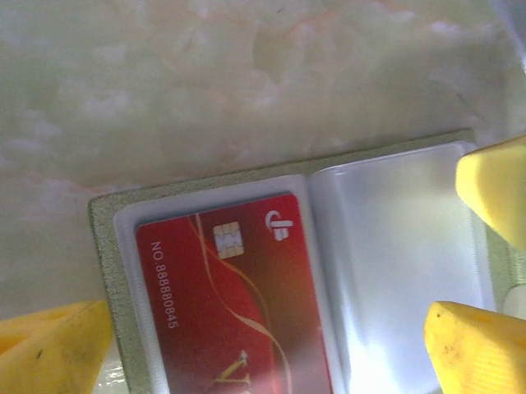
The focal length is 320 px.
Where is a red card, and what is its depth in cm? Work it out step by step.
Position in the image: (227, 270)
Opposite edges: (155, 324), (314, 292)
Apparent size = √((314 − 155)² + (324 − 292)²) = 162 px
Real size ≈ 5.3 cm
Depth = focal length × real size / apparent size = 320 × 5.3 / 162 = 10.5 cm
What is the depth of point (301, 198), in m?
0.115
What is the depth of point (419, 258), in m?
0.127
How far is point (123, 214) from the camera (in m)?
0.103
